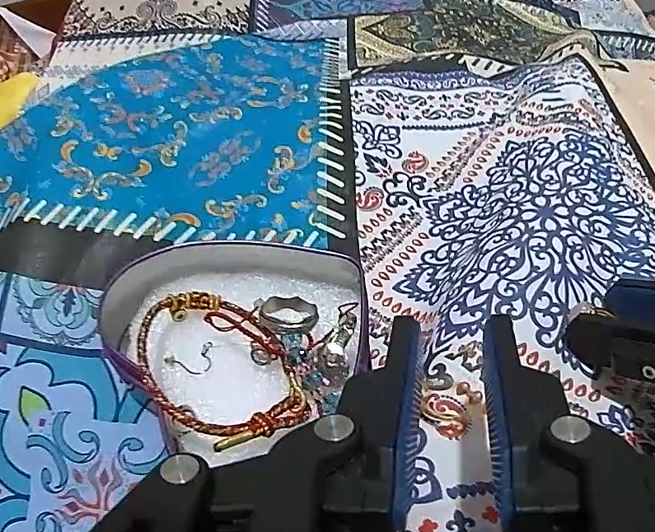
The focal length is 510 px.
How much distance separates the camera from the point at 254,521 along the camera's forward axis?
2.60 inches

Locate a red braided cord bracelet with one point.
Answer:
(180, 399)

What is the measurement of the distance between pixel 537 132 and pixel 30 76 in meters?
0.489

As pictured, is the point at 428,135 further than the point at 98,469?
Yes

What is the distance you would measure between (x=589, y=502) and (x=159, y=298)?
159 mm

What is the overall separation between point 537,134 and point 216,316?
0.184m

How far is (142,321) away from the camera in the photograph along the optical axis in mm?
177

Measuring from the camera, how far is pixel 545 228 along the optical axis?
18.8 centimetres

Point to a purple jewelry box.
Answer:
[156,263]

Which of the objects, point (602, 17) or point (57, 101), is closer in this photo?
point (57, 101)

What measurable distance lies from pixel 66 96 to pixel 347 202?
0.620 feet

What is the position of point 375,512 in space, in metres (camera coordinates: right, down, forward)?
(0.005, 0.037, 0.070)

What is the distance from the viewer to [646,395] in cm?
13.8

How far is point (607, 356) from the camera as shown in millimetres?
144

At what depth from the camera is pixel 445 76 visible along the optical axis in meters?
0.311

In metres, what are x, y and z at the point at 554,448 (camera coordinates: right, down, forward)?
(0.035, 0.031, 0.074)

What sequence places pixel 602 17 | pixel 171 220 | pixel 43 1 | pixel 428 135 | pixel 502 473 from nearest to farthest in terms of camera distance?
pixel 502 473 → pixel 171 220 → pixel 428 135 → pixel 602 17 → pixel 43 1

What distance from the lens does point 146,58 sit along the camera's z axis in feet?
1.058

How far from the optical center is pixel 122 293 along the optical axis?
178 millimetres
